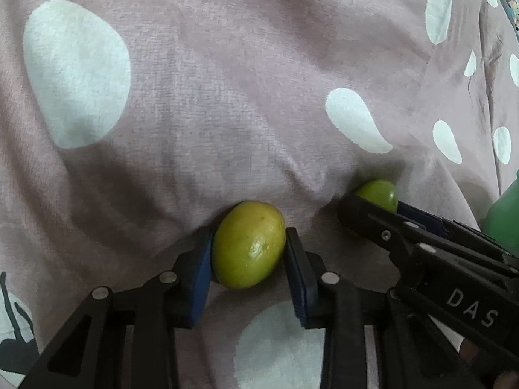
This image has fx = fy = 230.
Q: How wide should I open the fingers to get around the green fruit located at x=248, y=248 in m? Leave out the unit.
A: 0.032
Q: the depth at the green fruit located at x=248, y=248 in m? Leave out the unit.
A: 0.096
